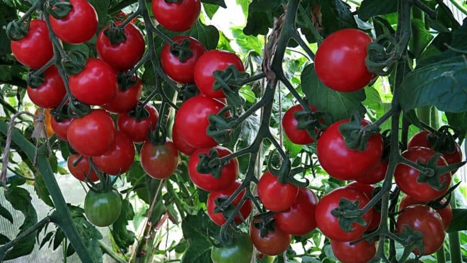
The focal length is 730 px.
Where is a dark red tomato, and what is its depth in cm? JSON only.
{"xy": [345, 156], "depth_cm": 40.4}
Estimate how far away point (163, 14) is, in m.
0.473
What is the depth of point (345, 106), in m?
0.447
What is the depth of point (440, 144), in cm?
44.3
